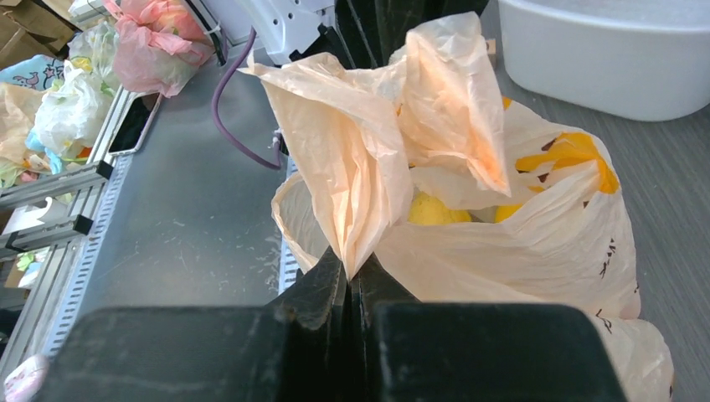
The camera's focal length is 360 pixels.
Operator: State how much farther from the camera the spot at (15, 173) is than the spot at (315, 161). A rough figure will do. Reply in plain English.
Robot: The additional distance from the camera to the spot at (15, 173), beyond the spot at (315, 161), is 0.94 metres.
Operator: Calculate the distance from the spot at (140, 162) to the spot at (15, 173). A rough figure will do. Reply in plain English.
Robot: Straight-line distance, the spot at (140, 162) to the spot at (15, 173): 0.70 metres.
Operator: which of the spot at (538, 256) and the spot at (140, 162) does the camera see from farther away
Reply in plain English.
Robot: Comparing the spot at (538, 256) with the spot at (140, 162), the object at greater depth is the spot at (140, 162).
